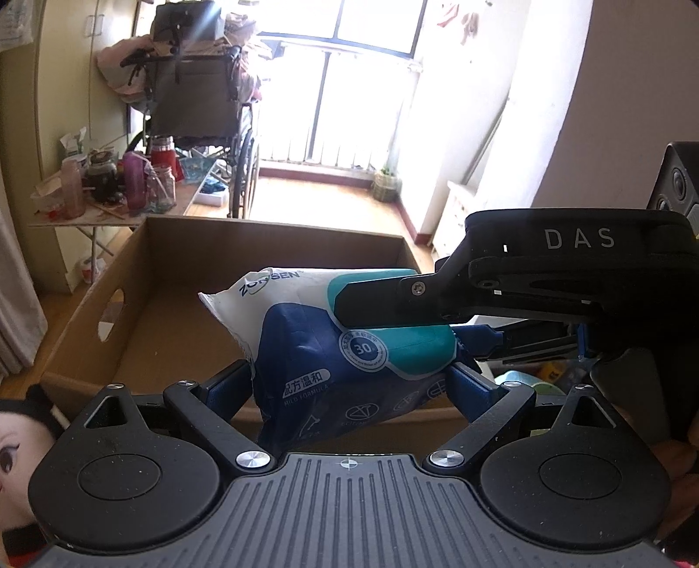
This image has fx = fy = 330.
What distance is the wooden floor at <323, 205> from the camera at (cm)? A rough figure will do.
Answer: Depth: 198 centimeters.
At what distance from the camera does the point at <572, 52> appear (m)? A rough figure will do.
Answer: 0.46 meters or so.
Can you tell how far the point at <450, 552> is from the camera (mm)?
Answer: Around 39 millimeters.
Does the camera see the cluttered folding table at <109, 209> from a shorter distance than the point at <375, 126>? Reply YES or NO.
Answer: YES.
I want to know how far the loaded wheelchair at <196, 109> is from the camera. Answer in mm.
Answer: Somewhere near 1097 millimeters.
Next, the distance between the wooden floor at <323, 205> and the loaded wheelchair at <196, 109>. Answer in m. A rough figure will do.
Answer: About 1.01 meters, straight-line.
